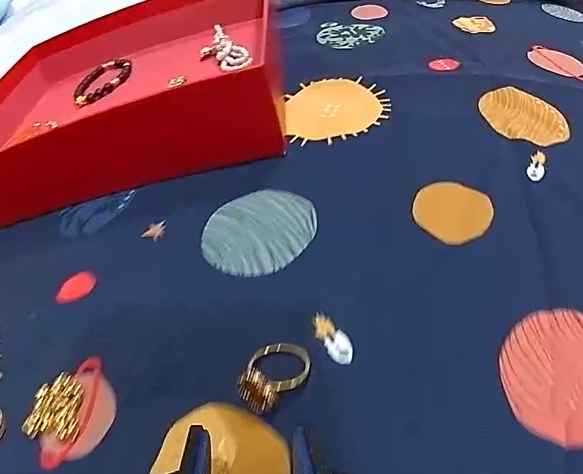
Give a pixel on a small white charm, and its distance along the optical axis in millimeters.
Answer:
(335, 342), 154 millimeters

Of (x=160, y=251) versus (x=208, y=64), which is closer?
(x=160, y=251)

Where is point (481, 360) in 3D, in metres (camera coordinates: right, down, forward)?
(0.061, 0.037, 0.139)

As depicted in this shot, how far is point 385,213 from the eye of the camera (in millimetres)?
192

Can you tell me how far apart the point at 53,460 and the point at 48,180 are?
5.98 inches

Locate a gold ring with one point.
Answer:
(273, 375)

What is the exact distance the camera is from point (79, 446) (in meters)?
0.142

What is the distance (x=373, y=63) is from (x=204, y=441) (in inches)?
10.30

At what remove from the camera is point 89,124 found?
0.686ft

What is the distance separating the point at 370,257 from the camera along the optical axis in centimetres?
17.8

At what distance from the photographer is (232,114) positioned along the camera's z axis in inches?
8.39

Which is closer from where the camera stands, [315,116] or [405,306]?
[405,306]

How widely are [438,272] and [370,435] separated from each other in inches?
2.61

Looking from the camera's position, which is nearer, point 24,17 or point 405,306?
point 405,306

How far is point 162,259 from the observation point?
0.653 ft

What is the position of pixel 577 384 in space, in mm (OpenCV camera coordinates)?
(92, 42, 125)

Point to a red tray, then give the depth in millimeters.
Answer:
(110, 155), 224 millimeters

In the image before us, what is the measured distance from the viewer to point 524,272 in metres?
0.159

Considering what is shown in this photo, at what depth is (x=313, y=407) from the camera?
139 millimetres

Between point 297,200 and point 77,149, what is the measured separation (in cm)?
11.3
